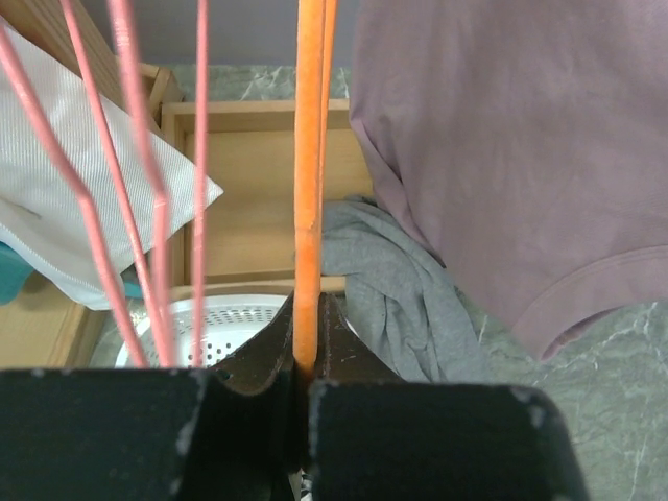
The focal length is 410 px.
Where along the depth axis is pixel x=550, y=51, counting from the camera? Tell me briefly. Maybe 200 mm.
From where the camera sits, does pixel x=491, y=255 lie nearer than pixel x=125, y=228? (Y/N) N.
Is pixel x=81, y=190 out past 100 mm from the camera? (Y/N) Y.
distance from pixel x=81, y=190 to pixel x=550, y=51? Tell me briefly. Around 229 mm, point to point.
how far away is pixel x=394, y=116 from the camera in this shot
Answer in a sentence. Its depth is about 373 mm.
